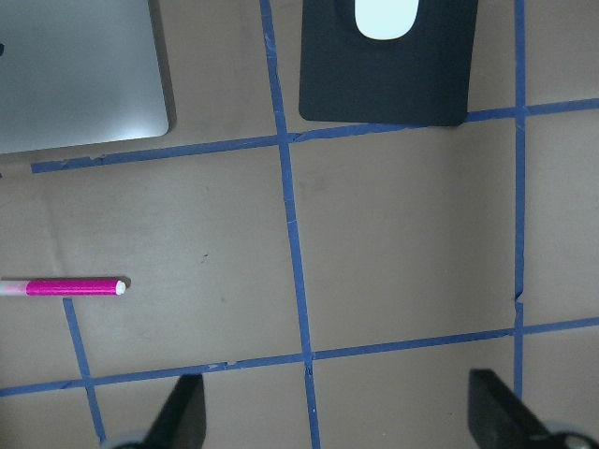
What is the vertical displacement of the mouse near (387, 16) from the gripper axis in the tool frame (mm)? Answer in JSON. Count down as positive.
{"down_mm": -228}
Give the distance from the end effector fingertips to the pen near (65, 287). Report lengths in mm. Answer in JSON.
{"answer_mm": 385}
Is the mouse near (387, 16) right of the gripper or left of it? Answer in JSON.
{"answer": "right"}
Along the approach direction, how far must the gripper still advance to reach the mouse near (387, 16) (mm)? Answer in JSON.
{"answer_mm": 261}
